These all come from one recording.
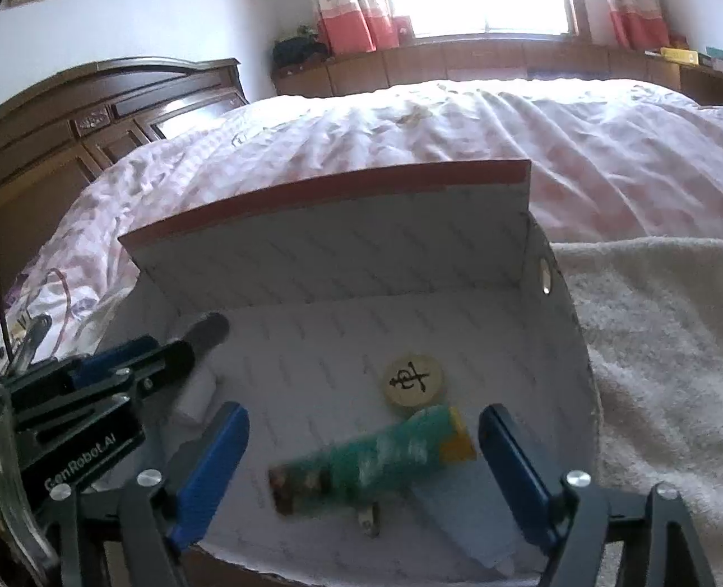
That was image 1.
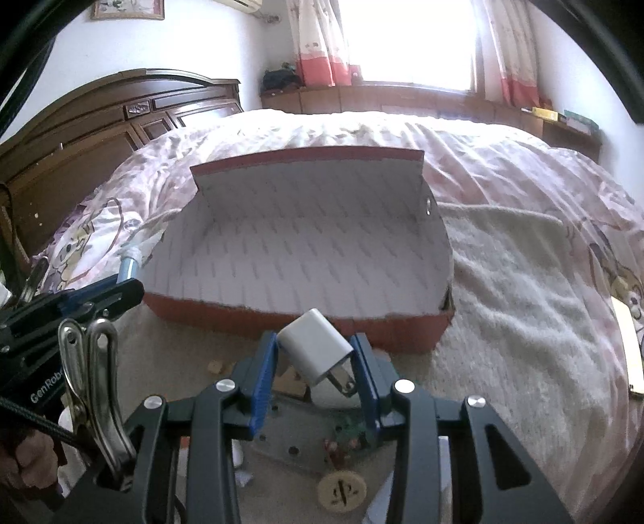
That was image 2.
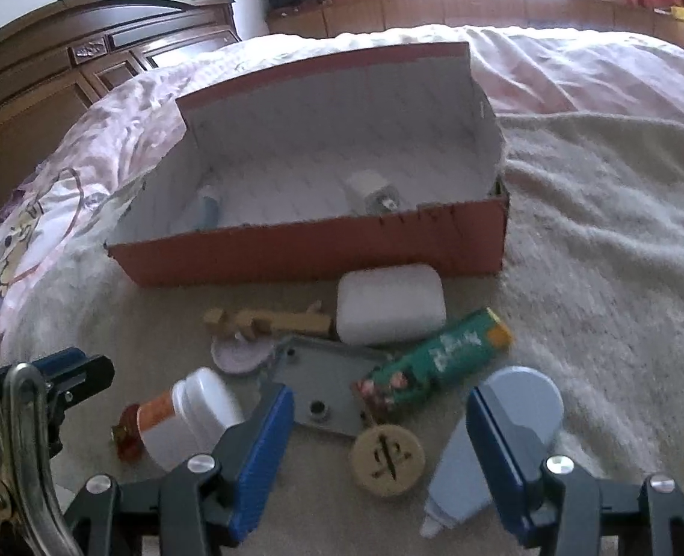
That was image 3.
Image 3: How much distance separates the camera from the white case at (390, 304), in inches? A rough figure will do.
7
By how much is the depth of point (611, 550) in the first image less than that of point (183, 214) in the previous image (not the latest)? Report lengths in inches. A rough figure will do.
7
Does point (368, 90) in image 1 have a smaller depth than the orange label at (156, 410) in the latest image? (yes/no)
no
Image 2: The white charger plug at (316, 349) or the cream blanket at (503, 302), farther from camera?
cream blanket
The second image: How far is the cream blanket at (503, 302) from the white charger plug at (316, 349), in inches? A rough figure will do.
8
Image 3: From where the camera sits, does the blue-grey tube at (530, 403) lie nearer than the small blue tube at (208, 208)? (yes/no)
yes
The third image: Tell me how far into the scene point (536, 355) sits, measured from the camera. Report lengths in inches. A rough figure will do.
6
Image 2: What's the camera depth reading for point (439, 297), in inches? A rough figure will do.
7
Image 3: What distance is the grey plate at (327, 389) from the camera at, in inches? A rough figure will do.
7
